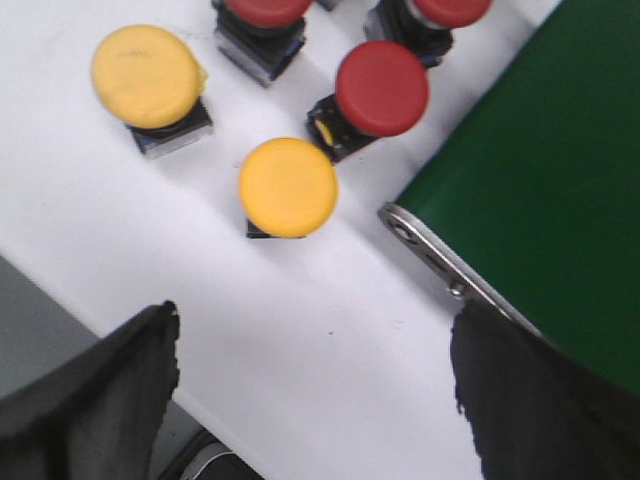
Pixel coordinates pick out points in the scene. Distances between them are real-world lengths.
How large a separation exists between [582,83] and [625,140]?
3.2cm

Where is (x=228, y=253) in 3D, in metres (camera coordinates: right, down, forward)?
(-0.047, 0.007, 0.260)

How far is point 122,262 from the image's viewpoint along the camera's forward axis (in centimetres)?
25.2

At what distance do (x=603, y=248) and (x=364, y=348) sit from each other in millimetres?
122

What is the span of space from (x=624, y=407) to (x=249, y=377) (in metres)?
0.208

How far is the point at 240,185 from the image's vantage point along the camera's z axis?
192 millimetres

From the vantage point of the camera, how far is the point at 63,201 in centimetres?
24.8

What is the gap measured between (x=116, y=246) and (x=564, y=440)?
0.223 m

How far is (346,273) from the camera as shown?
0.270 metres

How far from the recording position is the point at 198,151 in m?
0.260

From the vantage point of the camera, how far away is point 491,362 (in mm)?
102

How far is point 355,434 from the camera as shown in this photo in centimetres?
26.8

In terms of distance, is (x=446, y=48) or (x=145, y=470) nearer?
(x=145, y=470)

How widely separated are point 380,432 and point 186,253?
5.38 inches

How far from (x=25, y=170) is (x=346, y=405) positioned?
0.647 ft

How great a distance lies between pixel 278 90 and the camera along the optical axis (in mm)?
269

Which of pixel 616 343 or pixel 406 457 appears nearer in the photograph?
pixel 616 343

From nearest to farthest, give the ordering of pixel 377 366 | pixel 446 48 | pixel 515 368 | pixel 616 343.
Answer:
pixel 515 368 → pixel 616 343 → pixel 446 48 → pixel 377 366

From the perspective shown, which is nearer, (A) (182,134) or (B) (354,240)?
(A) (182,134)

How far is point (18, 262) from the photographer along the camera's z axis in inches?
9.59

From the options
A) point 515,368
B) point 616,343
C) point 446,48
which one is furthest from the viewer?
point 446,48

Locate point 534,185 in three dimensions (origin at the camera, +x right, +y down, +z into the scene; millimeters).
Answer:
(90, -23, 214)

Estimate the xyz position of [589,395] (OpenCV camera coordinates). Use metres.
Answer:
(0.040, 0.023, 0.077)
